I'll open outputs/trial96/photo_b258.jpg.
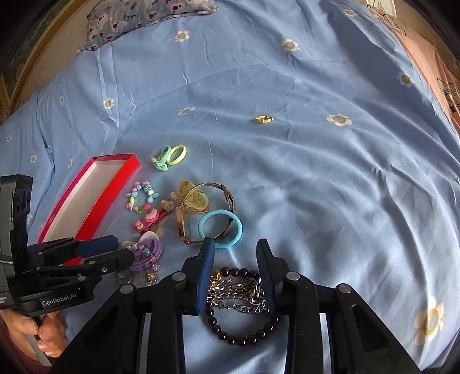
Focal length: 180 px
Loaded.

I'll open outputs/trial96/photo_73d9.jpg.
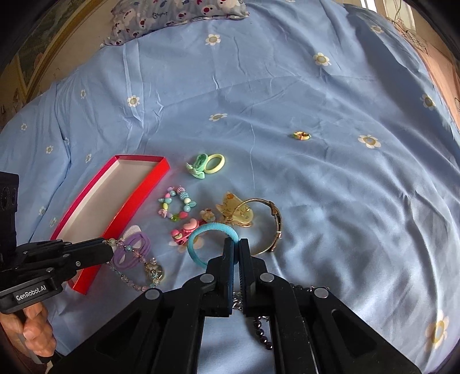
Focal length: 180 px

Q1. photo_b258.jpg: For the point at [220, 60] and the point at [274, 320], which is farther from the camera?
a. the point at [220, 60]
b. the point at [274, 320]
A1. a

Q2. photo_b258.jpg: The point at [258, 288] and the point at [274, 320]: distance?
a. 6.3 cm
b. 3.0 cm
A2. b

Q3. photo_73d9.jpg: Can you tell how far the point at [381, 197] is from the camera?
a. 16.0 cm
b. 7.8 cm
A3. a

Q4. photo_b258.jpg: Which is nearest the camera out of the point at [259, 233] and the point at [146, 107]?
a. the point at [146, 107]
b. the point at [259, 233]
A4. b

